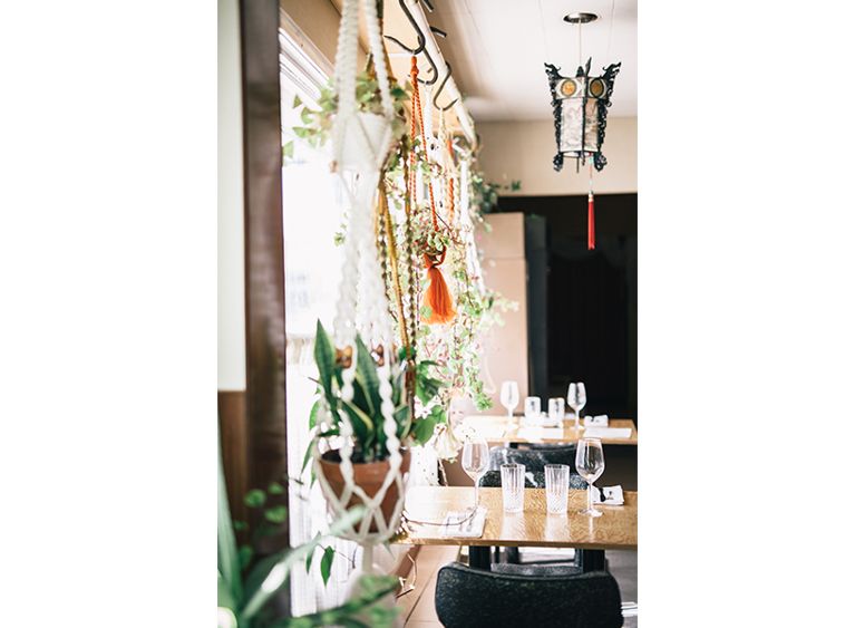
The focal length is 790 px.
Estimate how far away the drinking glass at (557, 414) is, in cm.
425.4
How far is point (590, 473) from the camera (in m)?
2.521
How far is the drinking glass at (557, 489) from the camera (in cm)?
253.5
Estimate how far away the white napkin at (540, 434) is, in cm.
409.4
